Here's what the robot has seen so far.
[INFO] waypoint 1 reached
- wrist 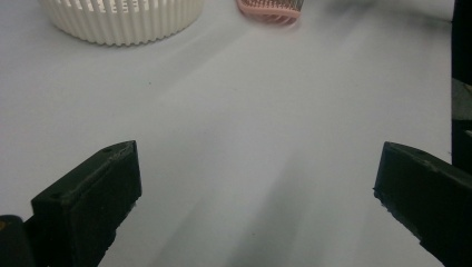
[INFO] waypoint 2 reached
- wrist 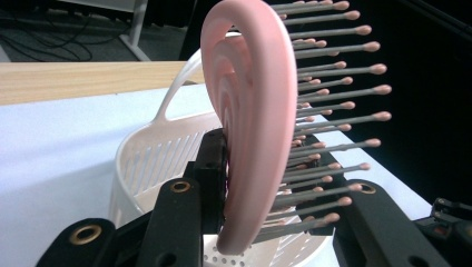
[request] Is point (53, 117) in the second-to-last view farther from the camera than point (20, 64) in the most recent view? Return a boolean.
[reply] False
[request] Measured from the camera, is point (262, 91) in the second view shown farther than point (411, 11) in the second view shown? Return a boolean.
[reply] False
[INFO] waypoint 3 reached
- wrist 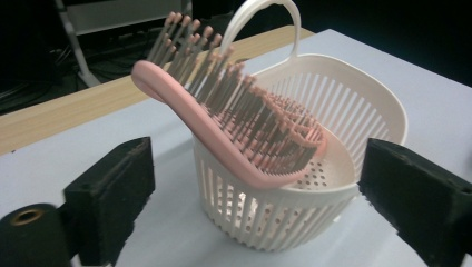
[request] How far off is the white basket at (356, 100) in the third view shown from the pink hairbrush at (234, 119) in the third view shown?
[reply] Roughly 16.1 cm
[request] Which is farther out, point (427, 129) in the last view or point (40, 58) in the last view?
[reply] Point (40, 58) in the last view
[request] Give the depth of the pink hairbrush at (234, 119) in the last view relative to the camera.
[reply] Roughly 10.3 cm
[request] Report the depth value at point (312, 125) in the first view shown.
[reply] Roughly 18.9 cm
